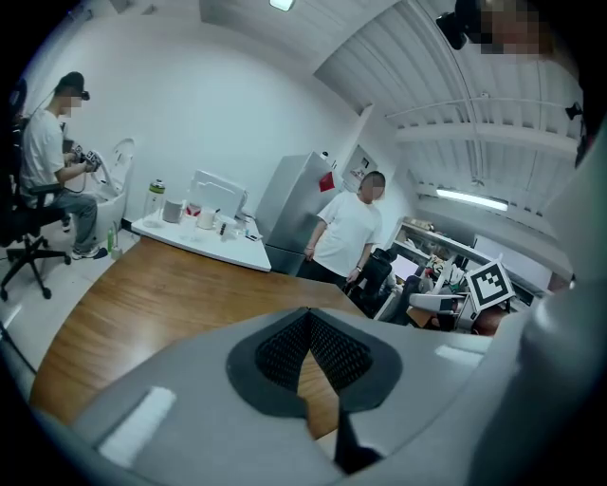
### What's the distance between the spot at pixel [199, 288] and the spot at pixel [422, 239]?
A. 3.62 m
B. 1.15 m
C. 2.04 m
A

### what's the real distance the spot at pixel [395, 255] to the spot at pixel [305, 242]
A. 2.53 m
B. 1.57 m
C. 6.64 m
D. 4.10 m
B

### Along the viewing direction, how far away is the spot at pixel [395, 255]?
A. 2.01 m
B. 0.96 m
A

